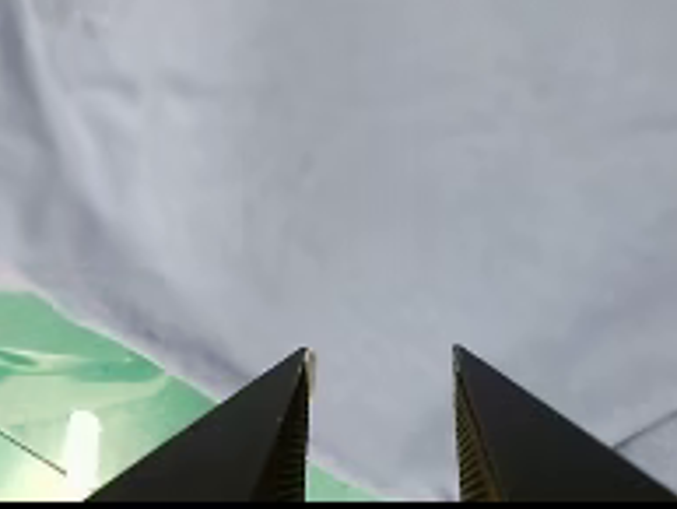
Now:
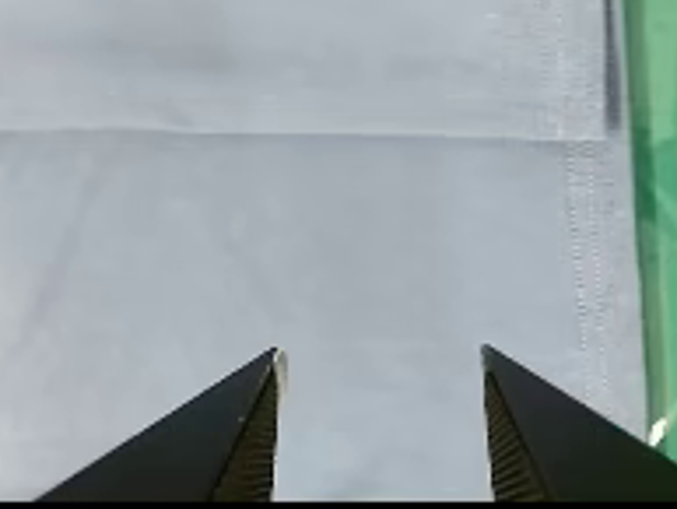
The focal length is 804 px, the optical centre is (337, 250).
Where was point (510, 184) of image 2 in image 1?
out of view
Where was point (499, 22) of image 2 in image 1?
out of view
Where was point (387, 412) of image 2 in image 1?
[609, 378]
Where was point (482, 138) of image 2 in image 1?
out of view
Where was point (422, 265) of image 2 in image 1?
out of view
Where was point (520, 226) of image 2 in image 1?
out of view
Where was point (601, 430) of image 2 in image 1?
on the gripper
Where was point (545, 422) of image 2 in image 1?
on the gripper
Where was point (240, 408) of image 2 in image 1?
on the gripper
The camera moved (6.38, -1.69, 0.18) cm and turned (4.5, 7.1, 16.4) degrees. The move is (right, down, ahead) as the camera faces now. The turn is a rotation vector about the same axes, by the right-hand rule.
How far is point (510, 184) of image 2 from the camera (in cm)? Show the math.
Same point in image 1: out of view, so can't triangulate
Depth by eye ~ 29.6 cm
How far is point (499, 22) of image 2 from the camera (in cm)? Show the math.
Same point in image 1: out of view, so can't triangulate
Depth by eye ~ 28.3 cm
